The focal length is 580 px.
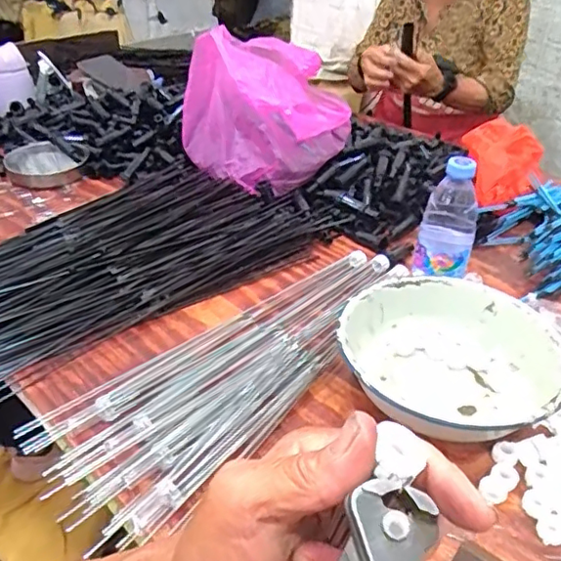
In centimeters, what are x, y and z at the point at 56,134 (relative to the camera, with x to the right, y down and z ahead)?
(-38.8, -25.3, 100.4)

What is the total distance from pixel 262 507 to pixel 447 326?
17.96 inches

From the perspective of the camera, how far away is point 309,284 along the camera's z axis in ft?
2.332

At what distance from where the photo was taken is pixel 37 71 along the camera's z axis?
1.146 meters

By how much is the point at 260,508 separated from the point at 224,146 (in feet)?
2.291

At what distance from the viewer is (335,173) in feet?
2.818

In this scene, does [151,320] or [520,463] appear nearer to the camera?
[520,463]

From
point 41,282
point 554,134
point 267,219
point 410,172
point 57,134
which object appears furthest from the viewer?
point 554,134

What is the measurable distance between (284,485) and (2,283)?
1.750ft

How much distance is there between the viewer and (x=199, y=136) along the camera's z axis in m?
0.881

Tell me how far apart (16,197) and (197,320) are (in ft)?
1.338

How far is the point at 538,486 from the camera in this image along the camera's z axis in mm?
479

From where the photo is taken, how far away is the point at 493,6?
4.299 feet

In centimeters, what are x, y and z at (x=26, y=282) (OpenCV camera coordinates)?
(-28.1, 0.3, 64.4)

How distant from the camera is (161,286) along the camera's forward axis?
67.6 centimetres

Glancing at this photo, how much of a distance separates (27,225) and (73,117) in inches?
11.70

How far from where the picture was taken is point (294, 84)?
33.76 inches

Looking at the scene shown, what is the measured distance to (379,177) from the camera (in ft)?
2.833

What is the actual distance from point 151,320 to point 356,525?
49.6 cm

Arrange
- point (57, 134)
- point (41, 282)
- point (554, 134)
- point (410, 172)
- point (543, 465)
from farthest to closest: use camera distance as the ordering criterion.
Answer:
1. point (554, 134)
2. point (57, 134)
3. point (410, 172)
4. point (41, 282)
5. point (543, 465)

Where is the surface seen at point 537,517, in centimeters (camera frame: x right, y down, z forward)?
(20.3, 18.8, 46.0)

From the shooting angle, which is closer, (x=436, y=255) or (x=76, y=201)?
(x=436, y=255)
